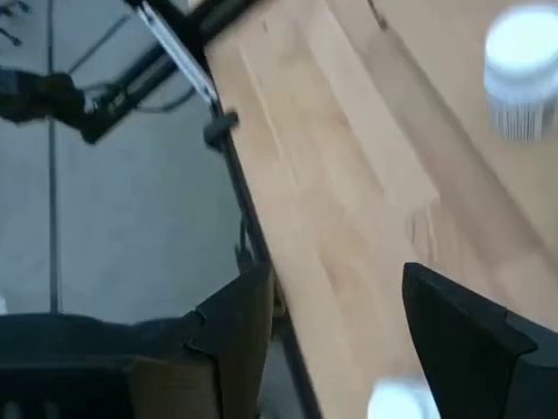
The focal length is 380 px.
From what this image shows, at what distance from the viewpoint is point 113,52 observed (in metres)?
2.670

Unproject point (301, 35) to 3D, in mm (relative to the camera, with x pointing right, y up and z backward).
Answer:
(31, 231, -504)

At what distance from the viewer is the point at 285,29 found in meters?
0.525

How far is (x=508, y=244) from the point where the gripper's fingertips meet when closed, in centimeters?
26.4

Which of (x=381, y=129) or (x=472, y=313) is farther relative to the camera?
(x=381, y=129)

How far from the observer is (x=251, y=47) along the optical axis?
21.86 inches

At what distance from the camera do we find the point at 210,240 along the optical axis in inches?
66.16

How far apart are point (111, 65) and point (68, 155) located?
66.4cm

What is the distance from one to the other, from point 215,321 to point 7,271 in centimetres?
309.8

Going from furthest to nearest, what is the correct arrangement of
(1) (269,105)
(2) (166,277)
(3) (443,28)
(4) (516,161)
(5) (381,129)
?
(2) (166,277) > (1) (269,105) > (5) (381,129) > (3) (443,28) > (4) (516,161)

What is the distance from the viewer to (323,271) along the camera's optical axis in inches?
15.54

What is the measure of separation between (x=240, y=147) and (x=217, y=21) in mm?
224

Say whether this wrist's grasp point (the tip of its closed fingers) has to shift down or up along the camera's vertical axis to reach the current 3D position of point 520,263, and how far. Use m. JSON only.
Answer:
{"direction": "down", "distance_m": 0.025}

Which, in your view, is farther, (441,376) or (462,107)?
(462,107)

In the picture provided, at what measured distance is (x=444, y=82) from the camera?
0.330 metres

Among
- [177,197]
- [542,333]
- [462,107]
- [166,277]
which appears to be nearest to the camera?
[542,333]

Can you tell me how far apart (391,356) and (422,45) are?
0.291m

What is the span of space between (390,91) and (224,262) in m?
1.288

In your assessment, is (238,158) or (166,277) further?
(166,277)

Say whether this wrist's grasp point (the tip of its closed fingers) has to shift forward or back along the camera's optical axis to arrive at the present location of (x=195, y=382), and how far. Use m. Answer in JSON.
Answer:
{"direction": "back", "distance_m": 0.056}

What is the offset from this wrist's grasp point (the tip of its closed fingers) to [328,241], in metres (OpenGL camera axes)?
(0.035, -0.014, -0.293)

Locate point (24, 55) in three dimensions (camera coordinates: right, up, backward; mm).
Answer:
(-2229, 1359, -3506)

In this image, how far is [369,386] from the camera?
1.110 ft

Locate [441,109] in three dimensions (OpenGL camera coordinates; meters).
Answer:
(0.163, 0.100, -0.370)

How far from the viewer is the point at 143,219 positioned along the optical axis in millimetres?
1980

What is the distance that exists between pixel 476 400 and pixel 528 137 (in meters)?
0.279

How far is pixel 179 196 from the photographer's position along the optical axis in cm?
187.7
